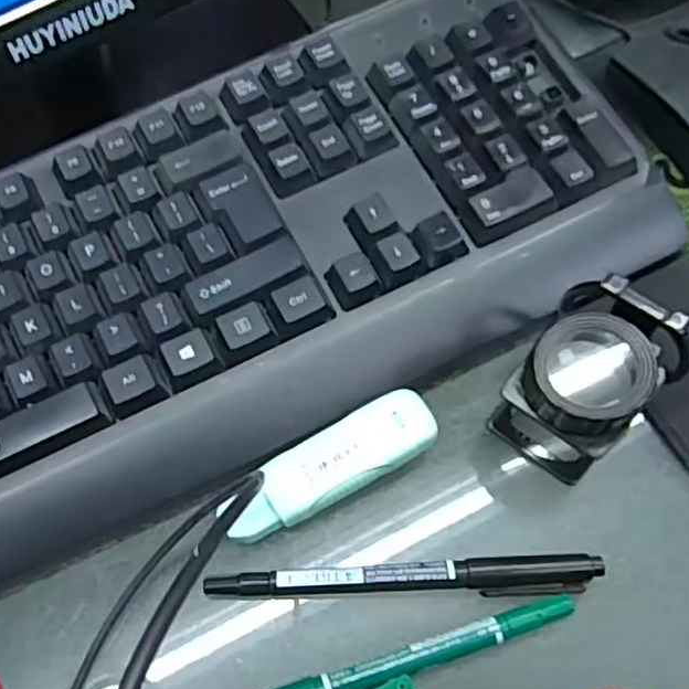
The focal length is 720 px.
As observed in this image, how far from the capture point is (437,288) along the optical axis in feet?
0.981

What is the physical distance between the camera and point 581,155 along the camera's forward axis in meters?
0.318

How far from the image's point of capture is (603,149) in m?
0.320

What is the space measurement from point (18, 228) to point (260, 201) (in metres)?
0.100

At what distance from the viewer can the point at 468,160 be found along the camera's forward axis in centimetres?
31.3

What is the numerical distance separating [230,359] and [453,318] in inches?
3.63

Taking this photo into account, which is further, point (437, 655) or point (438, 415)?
point (438, 415)

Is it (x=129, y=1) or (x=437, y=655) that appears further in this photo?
(x=129, y=1)

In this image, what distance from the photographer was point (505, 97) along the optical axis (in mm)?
326

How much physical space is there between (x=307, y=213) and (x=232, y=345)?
6.6 cm

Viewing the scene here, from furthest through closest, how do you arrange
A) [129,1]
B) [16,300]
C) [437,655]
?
[129,1]
[16,300]
[437,655]

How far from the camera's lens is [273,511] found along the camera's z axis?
0.259 metres

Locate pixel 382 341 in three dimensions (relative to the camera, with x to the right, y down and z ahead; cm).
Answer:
(1.3, 0.1, 29.1)

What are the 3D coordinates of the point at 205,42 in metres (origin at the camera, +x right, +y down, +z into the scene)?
(-0.092, -0.185, 0.469)

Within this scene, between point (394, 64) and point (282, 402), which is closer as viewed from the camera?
point (282, 402)

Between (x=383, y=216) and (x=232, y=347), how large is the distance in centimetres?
8.2

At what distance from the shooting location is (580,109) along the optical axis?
0.328 meters

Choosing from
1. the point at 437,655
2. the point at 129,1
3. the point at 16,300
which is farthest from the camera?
the point at 129,1

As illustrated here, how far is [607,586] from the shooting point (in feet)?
0.865

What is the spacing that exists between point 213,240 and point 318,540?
126 millimetres

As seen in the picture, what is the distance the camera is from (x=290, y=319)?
27.9 centimetres

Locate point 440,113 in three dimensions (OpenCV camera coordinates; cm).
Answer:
(3.6, -9.3, 32.1)

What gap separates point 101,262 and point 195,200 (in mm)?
46
